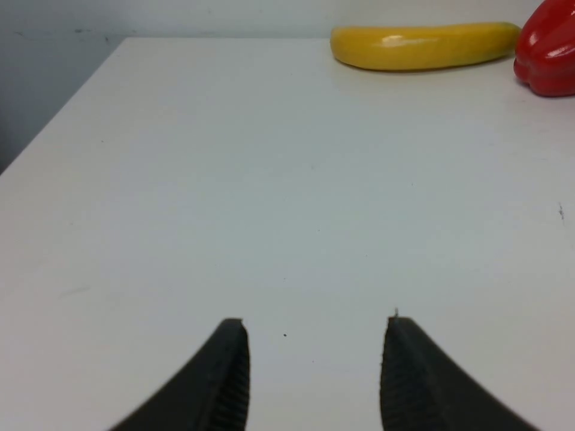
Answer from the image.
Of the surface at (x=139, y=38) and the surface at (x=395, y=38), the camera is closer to the surface at (x=395, y=38).
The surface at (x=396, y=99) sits 45.2cm from the camera.
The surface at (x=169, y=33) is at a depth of 58.8cm.
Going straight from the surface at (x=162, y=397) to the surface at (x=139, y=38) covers 56.0cm.
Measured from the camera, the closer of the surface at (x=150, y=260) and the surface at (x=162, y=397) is the surface at (x=162, y=397).
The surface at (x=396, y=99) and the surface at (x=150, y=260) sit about 24.8cm from each other.
